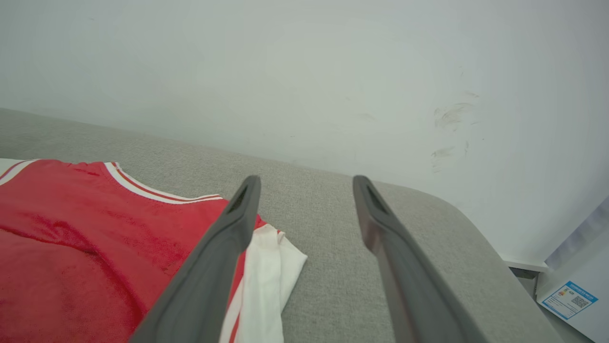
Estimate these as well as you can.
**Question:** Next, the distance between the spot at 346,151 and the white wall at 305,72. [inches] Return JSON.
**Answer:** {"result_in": 8.4}

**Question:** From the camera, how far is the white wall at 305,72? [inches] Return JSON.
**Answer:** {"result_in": 20.0}

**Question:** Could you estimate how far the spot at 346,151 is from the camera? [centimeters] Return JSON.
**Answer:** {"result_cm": 58.8}

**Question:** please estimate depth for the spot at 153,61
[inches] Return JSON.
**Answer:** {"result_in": 20.3}

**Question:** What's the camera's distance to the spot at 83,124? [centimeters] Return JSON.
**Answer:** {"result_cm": 39.5}

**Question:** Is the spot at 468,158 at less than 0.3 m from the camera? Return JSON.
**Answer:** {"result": false}

